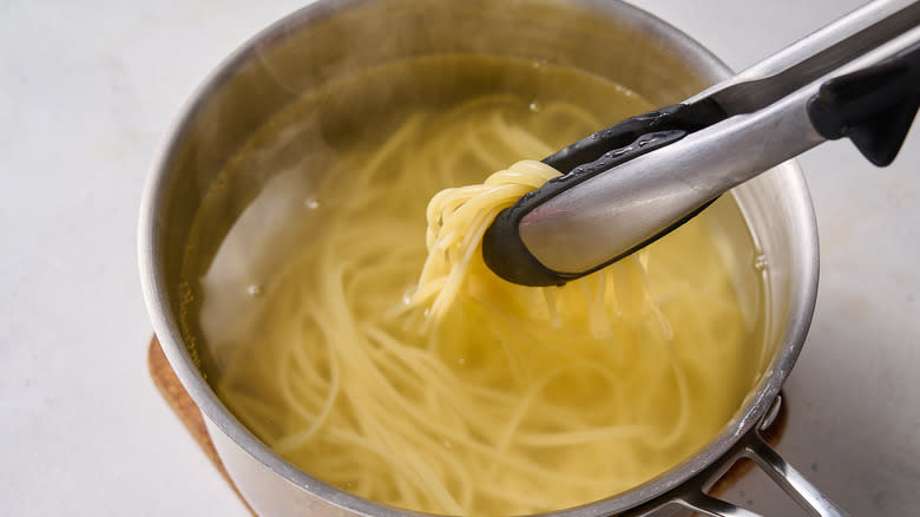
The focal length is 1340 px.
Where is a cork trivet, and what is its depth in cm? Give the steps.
Position in the image: (209, 450)
Edges: (162, 393), (775, 440)
Size in pixels = sqrt((775 - 162)**2 + (440 - 393)**2) = 615 px
Physical size ~ 20.0 cm
Distance = focal length * physical size / size in pixels = 1340 * 20.0 / 615 = 43.6 cm
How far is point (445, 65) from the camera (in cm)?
48.1
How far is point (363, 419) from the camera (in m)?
0.411
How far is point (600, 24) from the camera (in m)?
0.447
